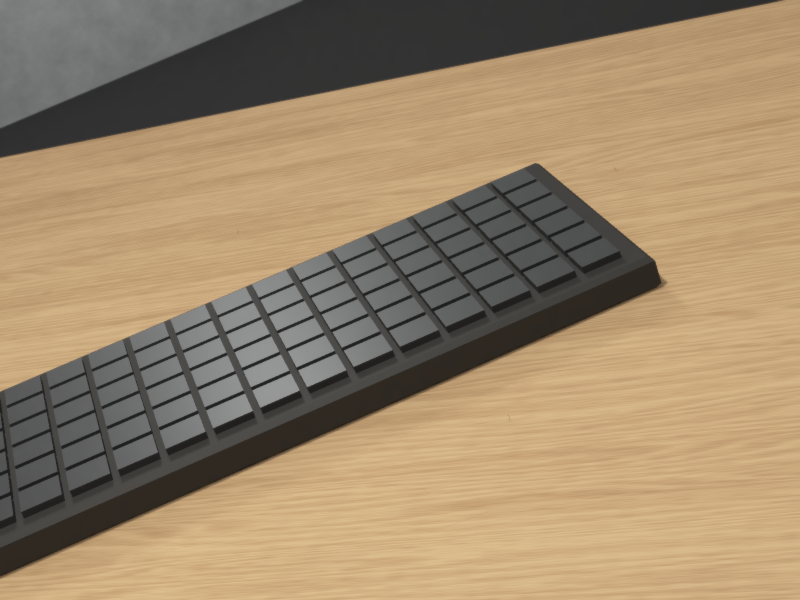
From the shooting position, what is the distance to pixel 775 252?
642mm

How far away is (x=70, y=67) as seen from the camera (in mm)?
3635

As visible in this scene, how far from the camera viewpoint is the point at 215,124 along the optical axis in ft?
3.27

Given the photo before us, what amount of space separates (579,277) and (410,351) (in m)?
0.07

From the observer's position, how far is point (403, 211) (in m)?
0.79

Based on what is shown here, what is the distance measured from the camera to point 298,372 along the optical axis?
0.65 meters

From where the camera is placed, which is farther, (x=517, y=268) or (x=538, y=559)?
(x=517, y=268)

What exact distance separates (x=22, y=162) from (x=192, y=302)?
32.0cm

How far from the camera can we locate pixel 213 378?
2.178 ft

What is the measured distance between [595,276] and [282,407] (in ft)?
0.42

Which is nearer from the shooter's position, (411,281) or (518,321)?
(518,321)

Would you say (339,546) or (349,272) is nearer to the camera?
(339,546)

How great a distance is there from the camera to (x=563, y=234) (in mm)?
675

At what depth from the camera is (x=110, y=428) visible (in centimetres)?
65.5

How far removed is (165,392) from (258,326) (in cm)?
5.0

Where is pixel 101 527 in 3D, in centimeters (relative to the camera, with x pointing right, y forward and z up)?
(-10.9, 61.9, -8.3)

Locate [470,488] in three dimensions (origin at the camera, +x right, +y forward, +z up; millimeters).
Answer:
(24, 568, -63)
